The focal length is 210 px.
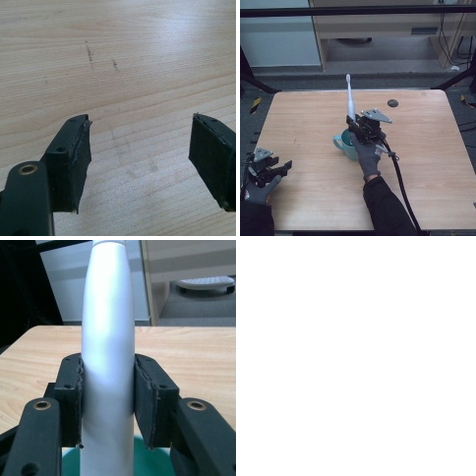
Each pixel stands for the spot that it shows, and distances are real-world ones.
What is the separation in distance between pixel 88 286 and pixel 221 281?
1.764m

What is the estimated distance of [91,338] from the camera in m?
0.090

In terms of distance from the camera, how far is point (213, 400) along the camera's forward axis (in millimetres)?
270

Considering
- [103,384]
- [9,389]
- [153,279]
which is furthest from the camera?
[153,279]

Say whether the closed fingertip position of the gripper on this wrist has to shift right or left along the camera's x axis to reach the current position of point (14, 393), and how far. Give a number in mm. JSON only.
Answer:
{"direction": "left", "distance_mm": 168}

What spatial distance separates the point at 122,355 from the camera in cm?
9.1

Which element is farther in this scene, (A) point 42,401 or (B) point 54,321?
(B) point 54,321

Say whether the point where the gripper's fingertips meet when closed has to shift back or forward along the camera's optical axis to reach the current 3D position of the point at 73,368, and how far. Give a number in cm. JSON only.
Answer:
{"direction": "back", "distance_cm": 2.6}

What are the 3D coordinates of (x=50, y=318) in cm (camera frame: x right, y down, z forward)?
(-47.1, -27.9, 144.6)

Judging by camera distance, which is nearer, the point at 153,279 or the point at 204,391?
the point at 204,391

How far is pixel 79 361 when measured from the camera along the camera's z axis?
0.095 m

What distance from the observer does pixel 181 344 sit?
0.366 metres

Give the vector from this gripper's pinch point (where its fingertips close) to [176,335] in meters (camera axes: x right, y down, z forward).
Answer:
(0.106, -0.045, 0.275)

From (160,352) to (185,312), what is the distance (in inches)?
51.23

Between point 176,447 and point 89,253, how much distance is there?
4.310 ft

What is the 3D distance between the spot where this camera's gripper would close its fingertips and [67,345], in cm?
33.4

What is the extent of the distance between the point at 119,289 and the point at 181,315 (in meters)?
1.536

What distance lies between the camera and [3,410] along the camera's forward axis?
12.40 inches

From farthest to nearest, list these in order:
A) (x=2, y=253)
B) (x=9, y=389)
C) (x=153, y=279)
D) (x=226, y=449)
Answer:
(x=153, y=279)
(x=2, y=253)
(x=9, y=389)
(x=226, y=449)

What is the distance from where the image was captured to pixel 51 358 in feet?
1.321

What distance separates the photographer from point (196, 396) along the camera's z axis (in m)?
0.278

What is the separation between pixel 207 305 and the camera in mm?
1569

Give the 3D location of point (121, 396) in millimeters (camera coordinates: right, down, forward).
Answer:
(1, 16, 91)

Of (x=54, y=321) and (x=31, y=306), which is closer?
(x=31, y=306)

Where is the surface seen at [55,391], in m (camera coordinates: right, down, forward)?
(-0.022, 0.011, 0.072)

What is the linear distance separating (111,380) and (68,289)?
140.7 centimetres

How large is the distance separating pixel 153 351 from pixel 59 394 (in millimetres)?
304
